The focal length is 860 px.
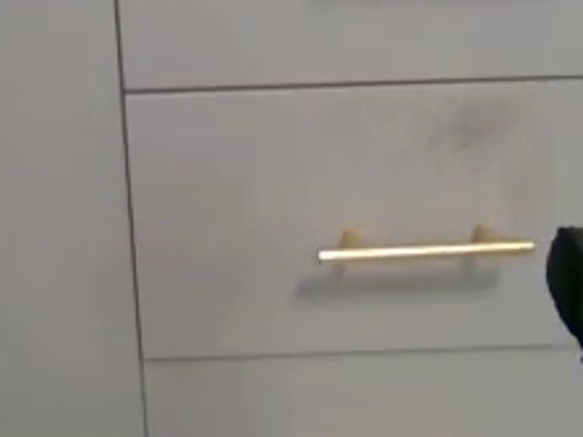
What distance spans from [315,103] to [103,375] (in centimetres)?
26.5

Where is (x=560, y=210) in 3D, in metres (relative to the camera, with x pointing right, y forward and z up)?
(0.186, 0.635, 0.004)

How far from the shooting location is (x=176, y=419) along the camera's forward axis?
68.1 cm

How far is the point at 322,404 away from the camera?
2.276 feet

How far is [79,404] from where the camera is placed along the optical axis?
0.661 meters

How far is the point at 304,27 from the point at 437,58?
0.088 meters

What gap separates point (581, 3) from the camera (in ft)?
1.840

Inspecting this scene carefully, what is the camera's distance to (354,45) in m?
0.548

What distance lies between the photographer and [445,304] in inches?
26.03

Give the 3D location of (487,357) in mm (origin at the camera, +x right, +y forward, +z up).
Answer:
(151, 694, -110)

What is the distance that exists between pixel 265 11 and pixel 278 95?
0.178ft

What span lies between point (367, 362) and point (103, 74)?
1.002ft

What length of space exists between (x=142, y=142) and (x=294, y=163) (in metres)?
0.102

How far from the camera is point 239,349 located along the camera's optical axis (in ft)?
2.139

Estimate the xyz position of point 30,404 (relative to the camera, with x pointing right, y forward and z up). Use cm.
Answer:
(-20.7, 65.6, -14.8)

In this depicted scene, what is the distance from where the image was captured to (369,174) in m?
0.594

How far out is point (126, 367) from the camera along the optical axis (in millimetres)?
647

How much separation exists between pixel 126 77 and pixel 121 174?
67mm
